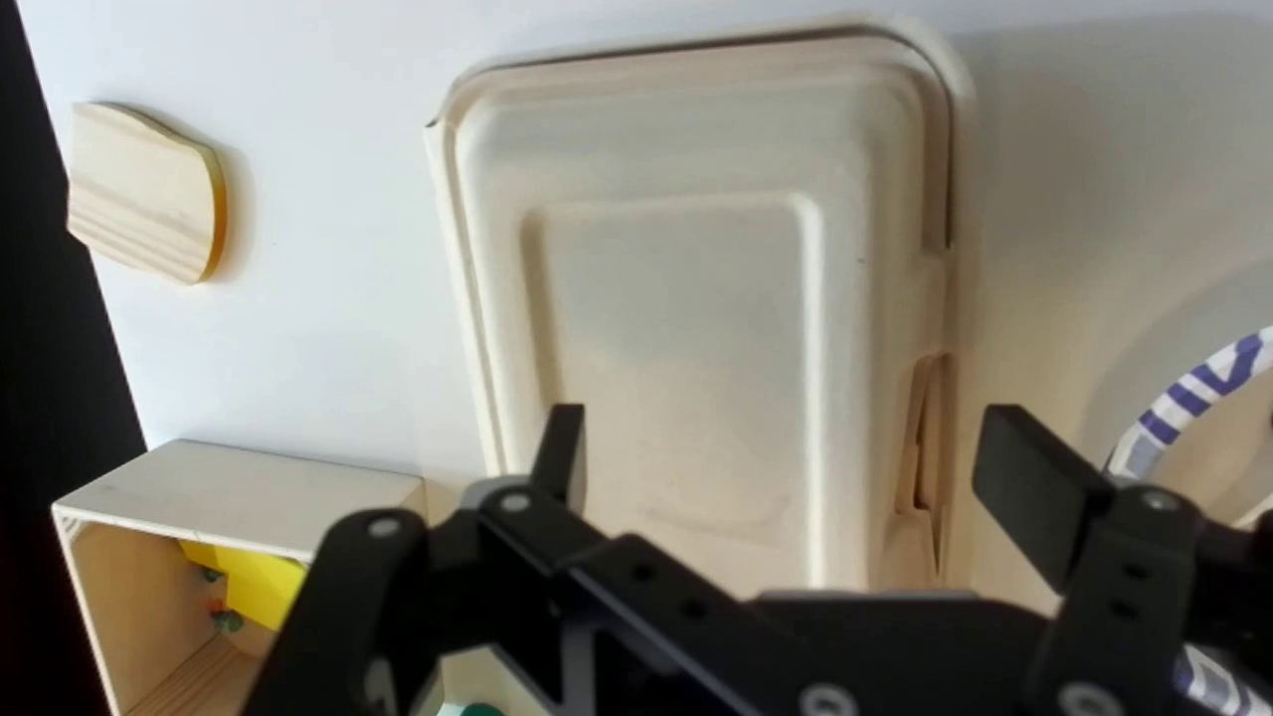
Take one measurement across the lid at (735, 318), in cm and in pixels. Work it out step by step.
Real size ≈ 13.9 cm
Edges: (468, 332), (944, 308)
Size in the image = √((944 - 468)² + (332 - 308)²) = 477 px
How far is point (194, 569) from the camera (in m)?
0.37
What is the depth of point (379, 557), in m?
0.10
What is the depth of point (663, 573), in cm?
9.1
